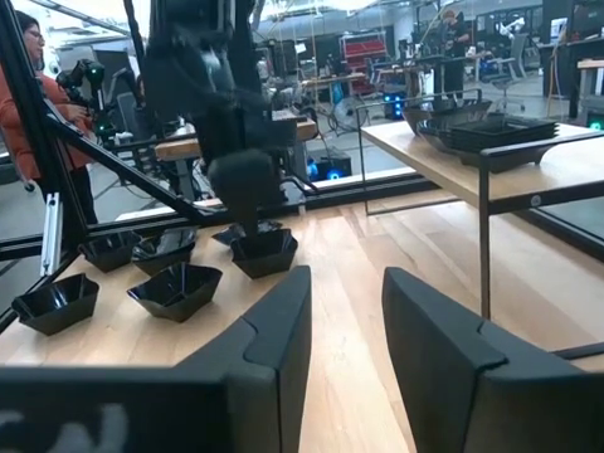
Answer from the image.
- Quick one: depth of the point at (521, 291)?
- 43.8cm
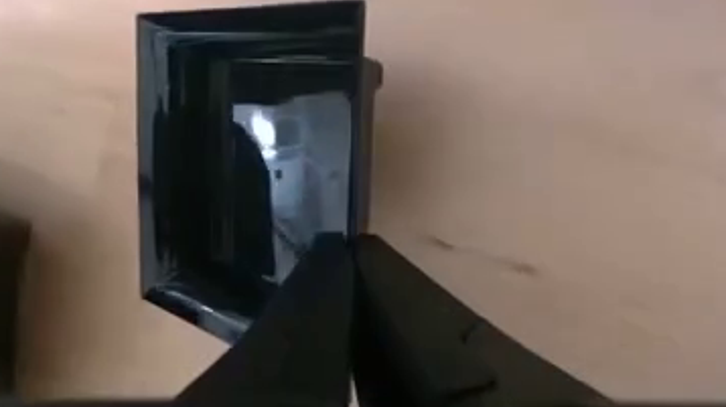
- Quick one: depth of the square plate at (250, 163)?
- 12.6cm
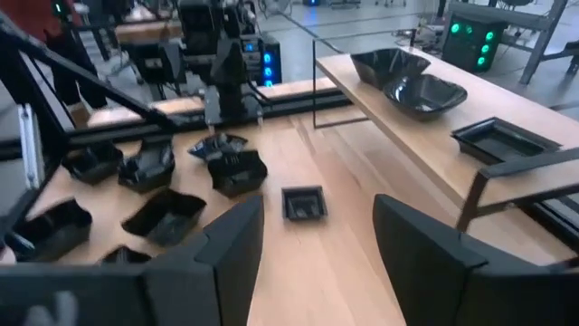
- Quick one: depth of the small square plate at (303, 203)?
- 44.1cm
